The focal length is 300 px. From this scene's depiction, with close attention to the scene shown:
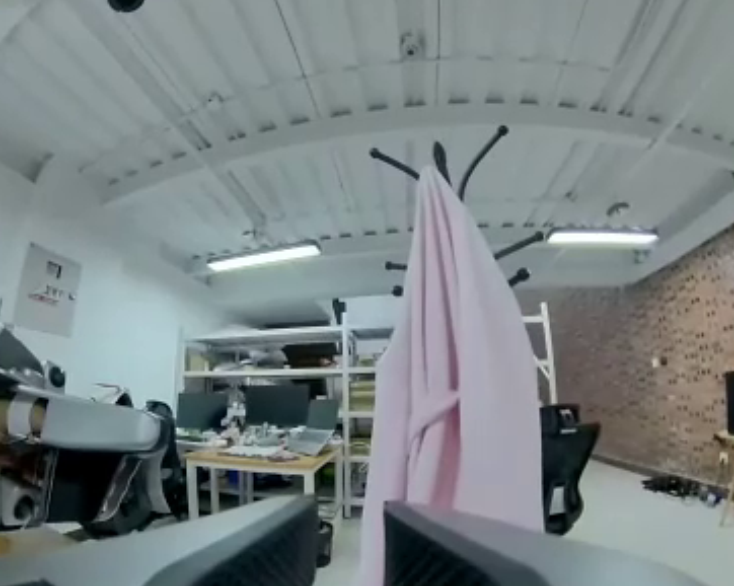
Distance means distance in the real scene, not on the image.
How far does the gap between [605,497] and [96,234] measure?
5.411m

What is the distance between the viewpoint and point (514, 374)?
1.039 feet

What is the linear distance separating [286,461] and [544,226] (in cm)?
334.2

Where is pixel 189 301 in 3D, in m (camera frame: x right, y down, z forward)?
(-2.170, 0.042, 3.410)

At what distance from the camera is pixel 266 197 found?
2.645 m

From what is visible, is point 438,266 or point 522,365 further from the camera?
point 438,266

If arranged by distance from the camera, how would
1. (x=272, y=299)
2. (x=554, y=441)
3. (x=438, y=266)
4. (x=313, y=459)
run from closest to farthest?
(x=438, y=266)
(x=554, y=441)
(x=313, y=459)
(x=272, y=299)

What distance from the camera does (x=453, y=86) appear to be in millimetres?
1698

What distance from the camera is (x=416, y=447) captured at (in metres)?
0.315

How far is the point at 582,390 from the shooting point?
4333mm

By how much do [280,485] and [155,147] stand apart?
3.264 metres

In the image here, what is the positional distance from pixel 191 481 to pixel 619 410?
5121 millimetres

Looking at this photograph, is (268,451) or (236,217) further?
(236,217)

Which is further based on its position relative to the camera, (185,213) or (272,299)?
(272,299)

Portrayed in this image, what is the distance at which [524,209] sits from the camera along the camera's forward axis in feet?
9.443

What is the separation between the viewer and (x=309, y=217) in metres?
2.998

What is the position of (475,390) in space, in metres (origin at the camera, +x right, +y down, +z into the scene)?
(0.114, 0.098, 0.297)

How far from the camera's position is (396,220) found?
10.208ft

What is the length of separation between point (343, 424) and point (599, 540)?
2.358 m

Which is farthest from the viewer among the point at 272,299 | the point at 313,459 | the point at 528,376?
the point at 272,299

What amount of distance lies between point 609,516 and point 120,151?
500.9 centimetres

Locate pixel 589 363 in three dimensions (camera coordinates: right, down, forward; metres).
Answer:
(3.594, 1.005, 4.279)

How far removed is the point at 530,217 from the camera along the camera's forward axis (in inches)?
117.94
